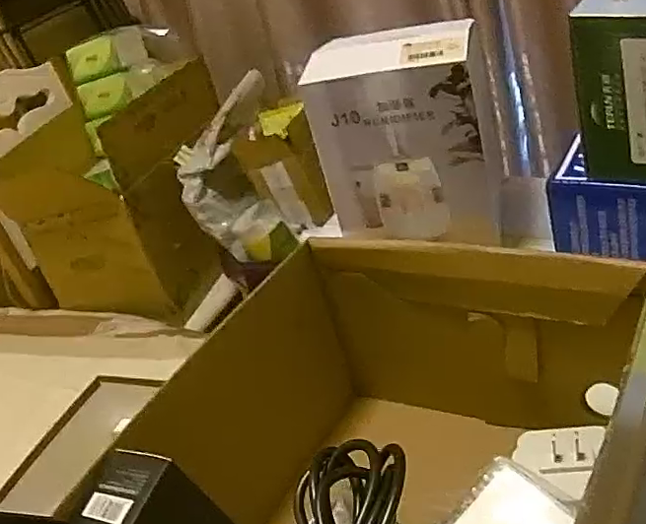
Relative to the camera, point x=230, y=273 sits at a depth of 1.32 m.
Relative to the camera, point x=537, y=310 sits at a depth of 0.39 m.
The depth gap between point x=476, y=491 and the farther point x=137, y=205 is 0.85 m.
